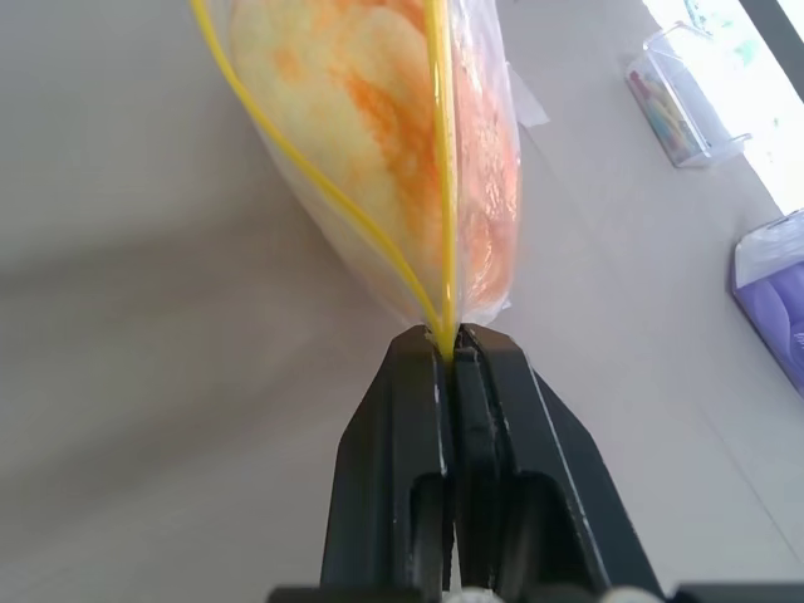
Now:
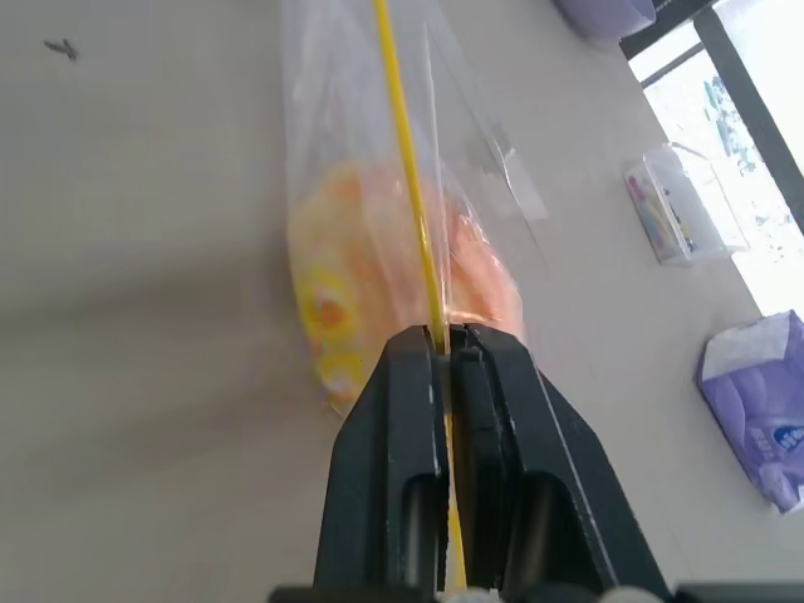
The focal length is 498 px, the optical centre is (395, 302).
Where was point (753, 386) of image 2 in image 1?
[795, 287]
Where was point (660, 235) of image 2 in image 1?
[672, 134]
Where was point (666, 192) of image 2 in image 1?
[674, 85]
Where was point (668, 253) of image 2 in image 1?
[683, 154]
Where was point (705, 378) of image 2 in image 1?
[740, 285]
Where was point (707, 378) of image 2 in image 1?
[743, 285]
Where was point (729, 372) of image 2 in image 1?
[767, 275]
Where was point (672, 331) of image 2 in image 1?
[697, 238]
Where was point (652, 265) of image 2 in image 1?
[667, 169]
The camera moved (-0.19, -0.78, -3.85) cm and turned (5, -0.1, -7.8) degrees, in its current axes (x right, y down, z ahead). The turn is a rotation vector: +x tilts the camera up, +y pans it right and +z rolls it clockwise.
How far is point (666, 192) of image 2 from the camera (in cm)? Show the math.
In image 1: (674, 85)
Lens distortion: small
With the camera's turn undone = (674, 85) rotated by (-5, 0.1, 7.8) degrees = (690, 173)
Disparity in x = 690 − 666 = 24 px
Pixels from centre = 690 − 395 = 295 px
Depth = (focal length × move right − pixels from centre × move ahead) / disparity = (498 × (-0.19) − 295 × (-3.85)) / 24 = (-94.62 − (-1135.75)) / 24 = 1041.13 / 24 = 43.4 cm
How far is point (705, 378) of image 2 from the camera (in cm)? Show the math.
In image 1: (740, 285)
Lens distortion: small
With the camera's turn undone = (740, 285) rotated by (-5, 0.1, 7.8) degrees = (739, 376)
Disparity in x = 739 − 705 = 34 px
Pixels from centre = 739 − 395 = 344 px
Depth = (focal length × move right − pixels from centre × move ahead) / disparity = (498 × (-0.19) − 344 × (-3.85)) / 34 = (-94.62 − (-1324.4)) / 34 = 1229.78 / 34 = 36.2 cm
